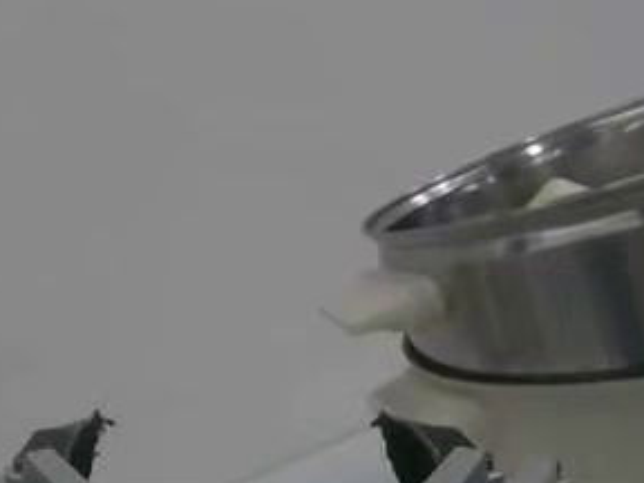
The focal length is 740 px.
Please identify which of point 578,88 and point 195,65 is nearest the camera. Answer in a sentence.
Between point 195,65 and point 578,88, the nearer to the camera turns out to be point 195,65.
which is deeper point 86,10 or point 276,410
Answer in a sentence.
From the camera's viewpoint, the farther of point 86,10 and point 276,410 is point 276,410.
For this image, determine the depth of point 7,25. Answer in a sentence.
Point 7,25 appears at a camera distance of 58.6 centimetres.
